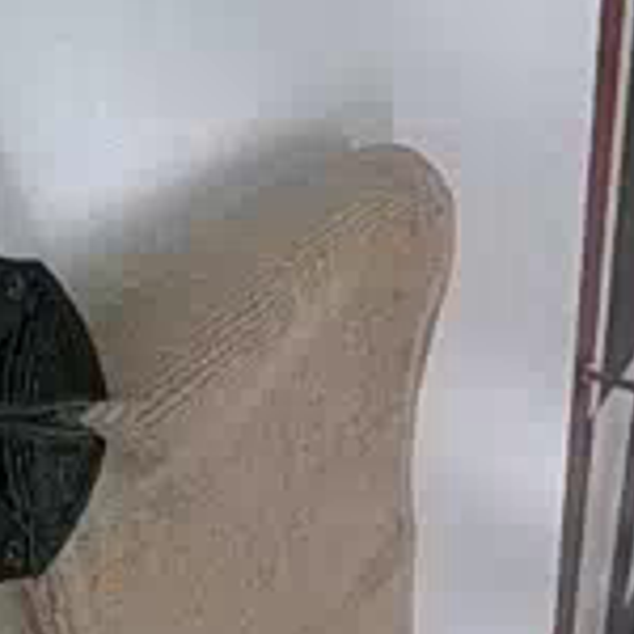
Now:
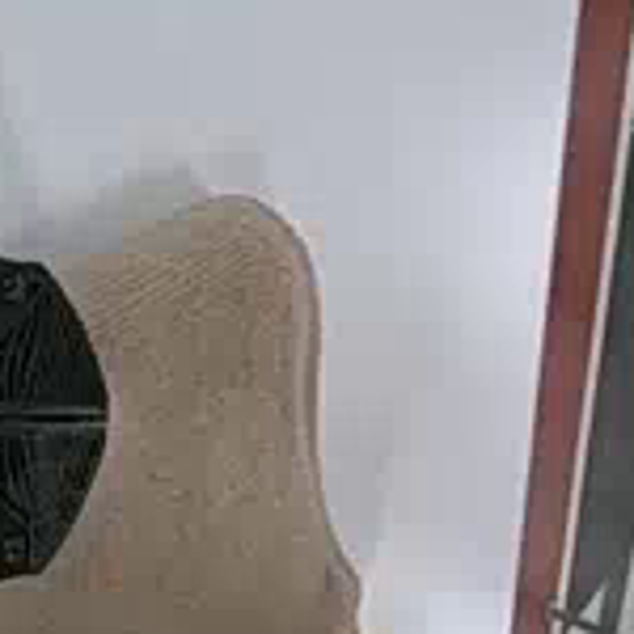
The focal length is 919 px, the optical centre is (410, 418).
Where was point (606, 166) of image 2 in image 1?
out of view
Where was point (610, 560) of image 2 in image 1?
out of view
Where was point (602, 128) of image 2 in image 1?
out of view
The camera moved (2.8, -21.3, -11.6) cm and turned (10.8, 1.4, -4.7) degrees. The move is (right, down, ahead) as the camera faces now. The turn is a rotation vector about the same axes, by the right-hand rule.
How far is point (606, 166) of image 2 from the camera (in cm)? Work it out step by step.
In image 1: out of view, so can't triangulate
Depth ≈ 288.7 cm
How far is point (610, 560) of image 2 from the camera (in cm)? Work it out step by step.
In image 1: out of view, so can't triangulate
Depth ≈ 436.8 cm
